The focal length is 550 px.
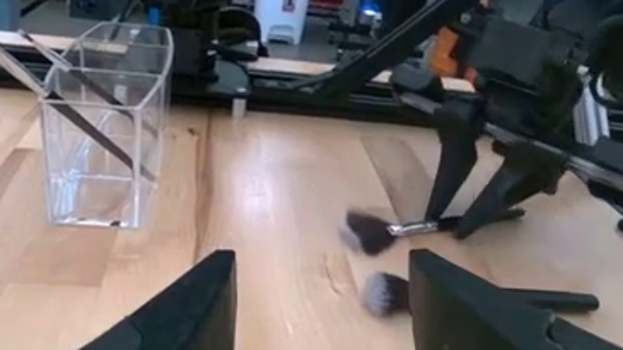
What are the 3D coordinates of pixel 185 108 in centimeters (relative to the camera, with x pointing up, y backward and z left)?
(6.2, -51.1, 11.9)

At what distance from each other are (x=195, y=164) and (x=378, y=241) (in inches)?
5.88

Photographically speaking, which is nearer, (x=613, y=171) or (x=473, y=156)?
(x=613, y=171)

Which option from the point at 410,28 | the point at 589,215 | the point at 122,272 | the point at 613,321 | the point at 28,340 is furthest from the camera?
the point at 410,28

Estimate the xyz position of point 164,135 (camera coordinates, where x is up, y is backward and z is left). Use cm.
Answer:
(3.2, -44.8, 12.2)

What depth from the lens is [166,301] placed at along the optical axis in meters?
0.08

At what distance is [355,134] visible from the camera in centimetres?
52.2

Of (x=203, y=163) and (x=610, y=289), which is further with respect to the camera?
(x=203, y=163)

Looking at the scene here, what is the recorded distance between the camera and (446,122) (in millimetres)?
402

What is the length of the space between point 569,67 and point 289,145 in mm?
222

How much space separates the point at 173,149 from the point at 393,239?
0.19 m

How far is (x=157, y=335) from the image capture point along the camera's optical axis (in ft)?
0.23

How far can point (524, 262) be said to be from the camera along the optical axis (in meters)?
0.37

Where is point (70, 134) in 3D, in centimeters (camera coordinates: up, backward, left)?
(2.5, -32.7, 14.7)

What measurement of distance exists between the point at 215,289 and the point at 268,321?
20.2 cm

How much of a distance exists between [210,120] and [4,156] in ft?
0.58

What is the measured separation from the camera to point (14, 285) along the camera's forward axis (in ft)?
0.88

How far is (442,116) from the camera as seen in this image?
0.40 meters

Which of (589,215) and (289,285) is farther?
(589,215)

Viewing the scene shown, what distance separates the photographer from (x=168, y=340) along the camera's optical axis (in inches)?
2.67

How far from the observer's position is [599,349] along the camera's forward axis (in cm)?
6.9

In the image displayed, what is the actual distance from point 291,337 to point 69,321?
0.11m

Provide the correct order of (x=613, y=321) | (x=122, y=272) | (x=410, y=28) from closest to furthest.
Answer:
(x=122, y=272)
(x=613, y=321)
(x=410, y=28)
